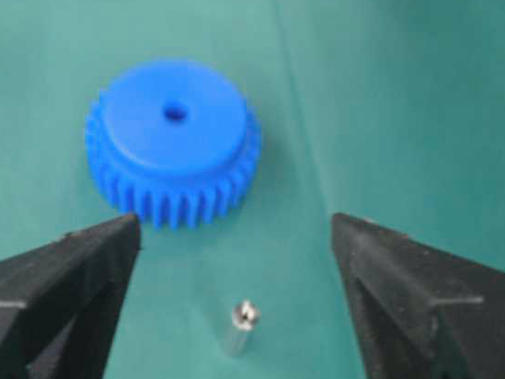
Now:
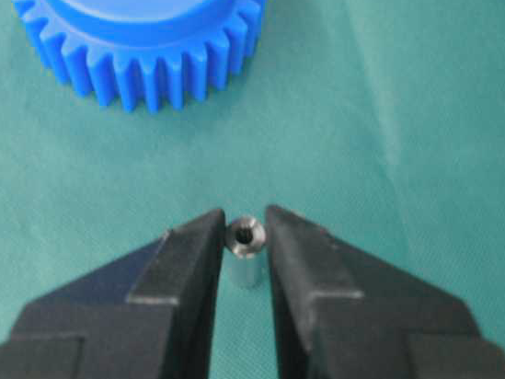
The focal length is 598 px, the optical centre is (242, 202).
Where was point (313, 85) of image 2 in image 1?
[288, 216]
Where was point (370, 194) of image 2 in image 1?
[326, 295]
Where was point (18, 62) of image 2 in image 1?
[81, 188]
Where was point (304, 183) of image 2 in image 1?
[279, 285]
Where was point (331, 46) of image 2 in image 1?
[303, 190]
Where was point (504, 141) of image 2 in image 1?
hidden
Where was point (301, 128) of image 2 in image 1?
[279, 246]
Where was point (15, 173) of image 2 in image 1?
hidden
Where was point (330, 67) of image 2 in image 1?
[301, 205]
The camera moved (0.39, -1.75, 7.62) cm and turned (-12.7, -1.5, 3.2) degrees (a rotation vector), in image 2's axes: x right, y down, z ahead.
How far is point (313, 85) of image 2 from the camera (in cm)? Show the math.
Match in image 1: (288, 216)
Lens distortion: small
Without the rotation = (288, 216) rotated by (12.7, 1.5, -3.2) degrees = (302, 79)
Disparity in x = 302 - 313 = -11 px
Pixels from centre = 302 - 242 = 60 px
Depth = (focal length * move right - pixels from centre * move ahead) / disparity = (598 * 0.39 - 60 * 7.62) / (-11) = (233.22 - 457.2) / (-11) = -223.98 / (-11) = 20.4 cm
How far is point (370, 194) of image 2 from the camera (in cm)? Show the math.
Match in image 1: (326, 295)
Lens distortion: small
Without the rotation = (326, 295) rotated by (12.7, 1.5, -3.2) degrees = (343, 157)
Disparity in y = 157 - 194 = -37 px
Pixels from centre = 157 - 202 = -45 px
Depth = (focal length * move down - pixels from centre * move ahead) / disparity = (598 * (-1.75) - (-45) * 7.62) / (-37) = (-1046.5 - (-342.9)) / (-37) = -703.6 / (-37) = 19.0 cm
